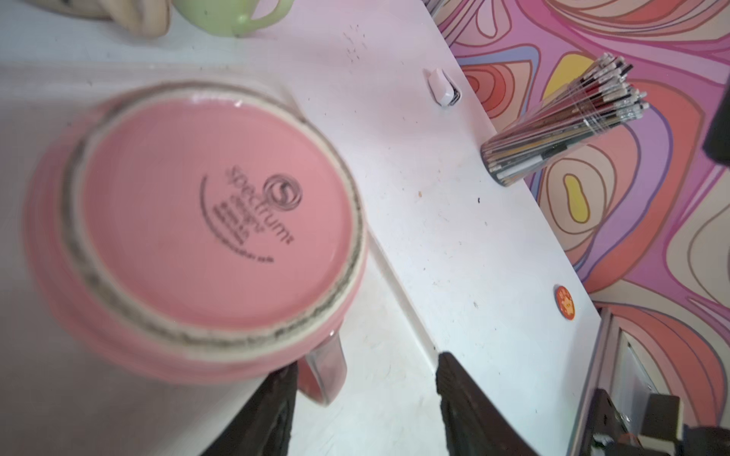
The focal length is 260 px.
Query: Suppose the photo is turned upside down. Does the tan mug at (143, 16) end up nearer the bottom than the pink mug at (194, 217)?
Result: Yes
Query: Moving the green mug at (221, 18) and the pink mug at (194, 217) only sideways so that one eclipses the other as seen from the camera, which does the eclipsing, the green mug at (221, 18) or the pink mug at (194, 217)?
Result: The pink mug
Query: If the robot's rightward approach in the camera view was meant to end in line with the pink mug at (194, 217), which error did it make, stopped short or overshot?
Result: Overshot
